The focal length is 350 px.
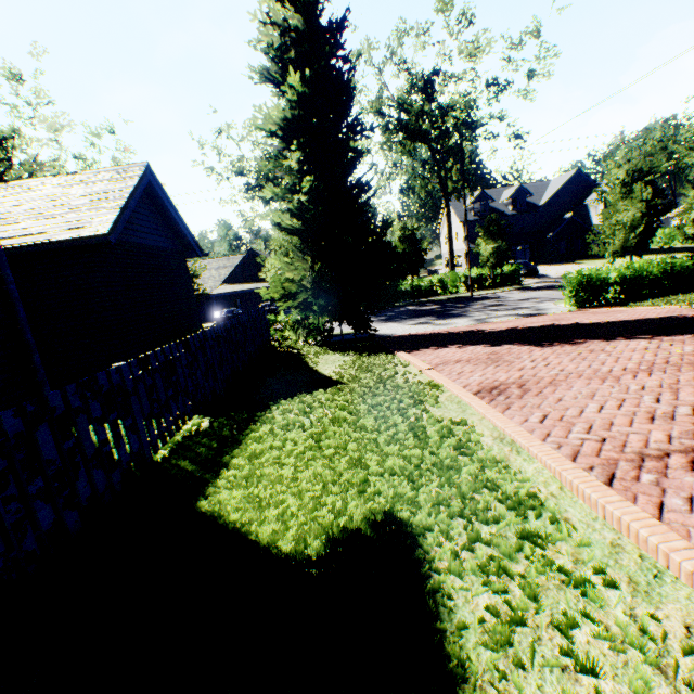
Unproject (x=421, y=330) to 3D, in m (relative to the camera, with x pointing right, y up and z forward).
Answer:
(3.80, 0.86, 17.77)

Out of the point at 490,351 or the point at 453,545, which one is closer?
the point at 453,545

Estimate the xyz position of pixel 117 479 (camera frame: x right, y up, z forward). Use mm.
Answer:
(-2396, -1388, 3625)

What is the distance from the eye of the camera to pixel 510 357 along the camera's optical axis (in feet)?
25.2

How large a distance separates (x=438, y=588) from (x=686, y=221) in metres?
41.6

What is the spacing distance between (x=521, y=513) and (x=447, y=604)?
3.41ft

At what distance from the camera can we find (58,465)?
294cm

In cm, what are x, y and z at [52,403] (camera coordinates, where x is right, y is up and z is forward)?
(-253, -49, 298)

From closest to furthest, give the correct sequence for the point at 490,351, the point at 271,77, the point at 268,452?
the point at 268,452, the point at 490,351, the point at 271,77

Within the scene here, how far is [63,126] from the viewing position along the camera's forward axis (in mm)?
28641

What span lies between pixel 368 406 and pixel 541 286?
29.0 meters

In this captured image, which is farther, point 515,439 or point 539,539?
point 515,439

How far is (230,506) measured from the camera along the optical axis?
3125mm

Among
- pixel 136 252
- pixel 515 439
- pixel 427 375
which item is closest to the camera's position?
pixel 515 439

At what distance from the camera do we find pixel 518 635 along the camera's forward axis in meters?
1.87

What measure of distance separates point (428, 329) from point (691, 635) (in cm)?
1634

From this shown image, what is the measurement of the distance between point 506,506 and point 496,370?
14.3 ft

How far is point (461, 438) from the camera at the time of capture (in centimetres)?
407

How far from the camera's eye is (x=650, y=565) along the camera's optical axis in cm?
223

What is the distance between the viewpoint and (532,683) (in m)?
1.64

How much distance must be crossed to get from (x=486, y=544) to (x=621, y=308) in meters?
15.9

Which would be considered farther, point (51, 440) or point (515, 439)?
point (515, 439)

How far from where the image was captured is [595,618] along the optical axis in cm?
193
